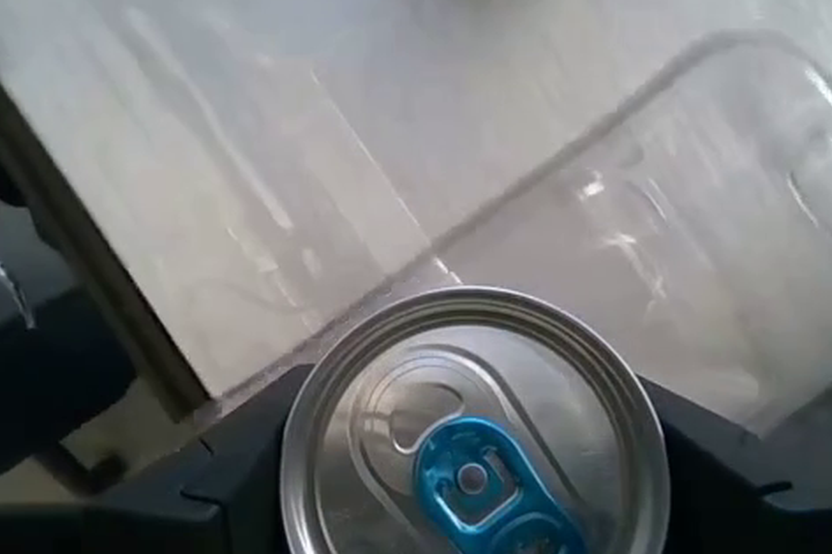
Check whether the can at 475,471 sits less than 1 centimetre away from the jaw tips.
no
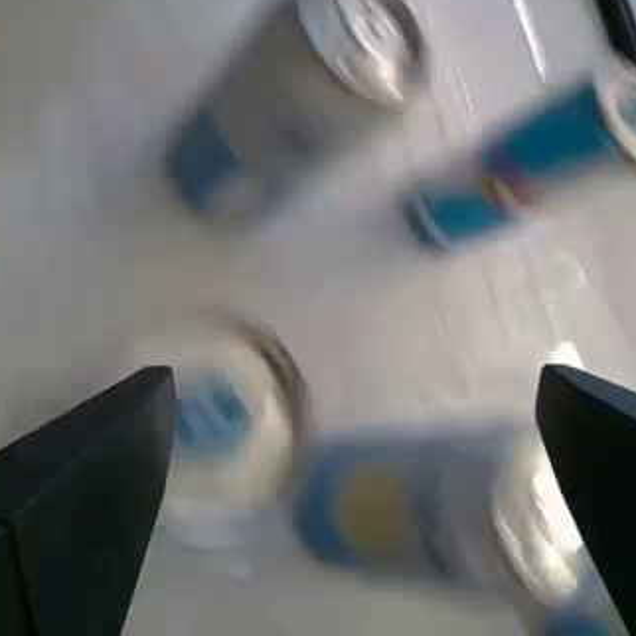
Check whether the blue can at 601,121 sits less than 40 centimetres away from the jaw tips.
yes
